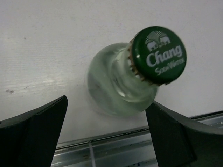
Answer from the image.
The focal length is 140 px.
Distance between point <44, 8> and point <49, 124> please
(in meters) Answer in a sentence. The estimated distance from point <49, 124> to point <44, 8> is 0.207 meters.
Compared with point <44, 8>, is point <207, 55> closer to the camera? No.
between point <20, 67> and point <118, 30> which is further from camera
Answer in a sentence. For point <20, 67> versus point <118, 30>, the deeper object is point <118, 30>.
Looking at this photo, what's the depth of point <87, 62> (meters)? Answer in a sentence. From the viewpoint of this photo, point <87, 62> is 0.228 meters away.
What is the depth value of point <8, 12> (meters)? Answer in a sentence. The camera sees point <8, 12> at a depth of 0.214 meters.
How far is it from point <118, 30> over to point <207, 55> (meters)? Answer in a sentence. distance from point <118, 30> to point <207, 55> is roughly 0.196 meters
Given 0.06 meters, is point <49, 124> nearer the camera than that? No.
